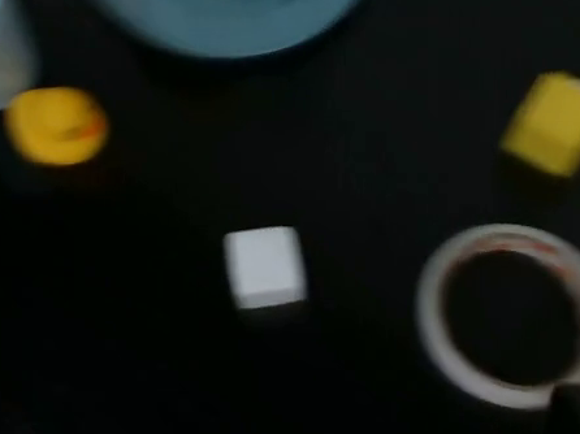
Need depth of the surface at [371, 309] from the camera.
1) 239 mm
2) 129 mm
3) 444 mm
3
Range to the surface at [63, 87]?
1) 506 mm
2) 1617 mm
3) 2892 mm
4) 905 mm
1
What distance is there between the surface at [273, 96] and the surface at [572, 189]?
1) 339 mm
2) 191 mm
2
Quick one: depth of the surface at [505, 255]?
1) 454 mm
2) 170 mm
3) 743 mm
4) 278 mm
1
